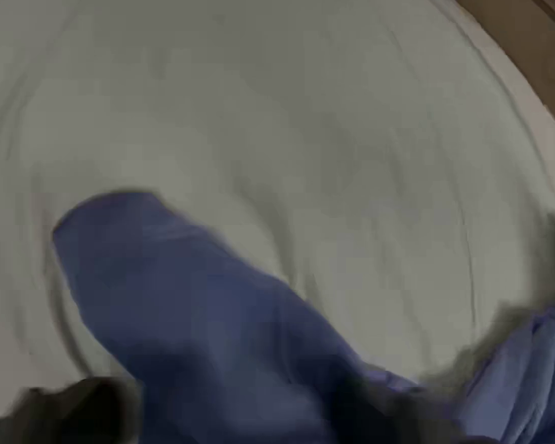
<question>How far does the spot at (211, 369) lie from the point of view of this shot? Measure in cm. Number only.</question>
<answer>8.2</answer>
<question>What's the range from the camera to the surface at (447, 145)? Measure in cm. Number only.</question>
<answer>16.7</answer>
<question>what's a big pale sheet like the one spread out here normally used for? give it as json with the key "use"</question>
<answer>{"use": "covering a bed or other surface"}</answer>
<question>Depth check: is the surface at (40, 297) in front of the surface at (339, 262) from the camera's point of view? Return a boolean.</question>
<answer>true</answer>
<question>which one is more distant the surface at (146, 120) or the surface at (372, 179)</question>
<answer>surface at (372, 179)</answer>
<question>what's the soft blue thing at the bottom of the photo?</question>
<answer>it's a piece of blue cloth, maybe a garment.</answer>
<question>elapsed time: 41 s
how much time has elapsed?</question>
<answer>41 seconds</answer>
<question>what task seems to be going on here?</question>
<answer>handling blue fabric</answer>
